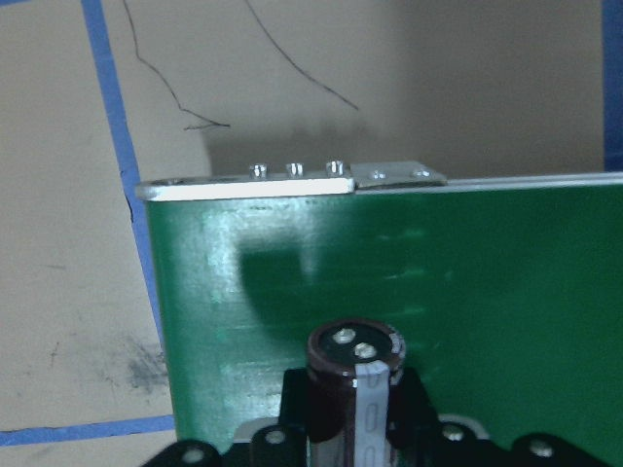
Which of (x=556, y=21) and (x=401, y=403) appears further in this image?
(x=556, y=21)

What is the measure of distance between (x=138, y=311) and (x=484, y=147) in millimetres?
209

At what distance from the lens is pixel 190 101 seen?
0.23 m

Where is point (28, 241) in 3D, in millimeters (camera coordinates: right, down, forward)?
(-161, 5, 252)

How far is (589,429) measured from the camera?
189 millimetres

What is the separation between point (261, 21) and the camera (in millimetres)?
221

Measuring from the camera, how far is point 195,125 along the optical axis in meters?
0.23

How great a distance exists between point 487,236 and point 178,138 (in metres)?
0.16

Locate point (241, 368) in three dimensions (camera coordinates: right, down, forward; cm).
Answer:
(-3.0, 5.6, 18.5)

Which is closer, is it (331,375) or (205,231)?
(331,375)

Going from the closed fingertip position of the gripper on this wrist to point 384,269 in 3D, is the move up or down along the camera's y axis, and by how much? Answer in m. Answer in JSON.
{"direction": "up", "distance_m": 0.044}

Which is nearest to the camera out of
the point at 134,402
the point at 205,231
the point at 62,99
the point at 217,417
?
the point at 205,231

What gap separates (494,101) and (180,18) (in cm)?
16.0

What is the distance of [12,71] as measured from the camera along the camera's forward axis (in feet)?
0.76

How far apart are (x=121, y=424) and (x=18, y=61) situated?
0.21m

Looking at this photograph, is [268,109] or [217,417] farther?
[268,109]

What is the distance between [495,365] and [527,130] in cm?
11.6

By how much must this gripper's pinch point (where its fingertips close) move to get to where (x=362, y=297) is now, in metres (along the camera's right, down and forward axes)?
(0.007, -0.033, 0.016)

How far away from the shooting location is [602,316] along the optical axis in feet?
0.58

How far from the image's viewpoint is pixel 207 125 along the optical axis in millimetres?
232

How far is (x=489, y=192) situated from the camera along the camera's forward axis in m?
0.16

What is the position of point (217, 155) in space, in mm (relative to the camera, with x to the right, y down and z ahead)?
(-51, -40, 235)

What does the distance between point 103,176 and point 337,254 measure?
5.74 inches

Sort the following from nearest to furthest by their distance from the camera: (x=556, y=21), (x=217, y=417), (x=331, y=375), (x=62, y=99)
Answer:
1. (x=331, y=375)
2. (x=217, y=417)
3. (x=556, y=21)
4. (x=62, y=99)

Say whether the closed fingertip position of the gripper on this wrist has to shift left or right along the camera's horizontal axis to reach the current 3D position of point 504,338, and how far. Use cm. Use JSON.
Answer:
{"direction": "right", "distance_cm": 6.4}

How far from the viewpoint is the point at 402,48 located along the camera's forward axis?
0.721ft

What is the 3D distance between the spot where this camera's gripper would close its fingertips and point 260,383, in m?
0.04
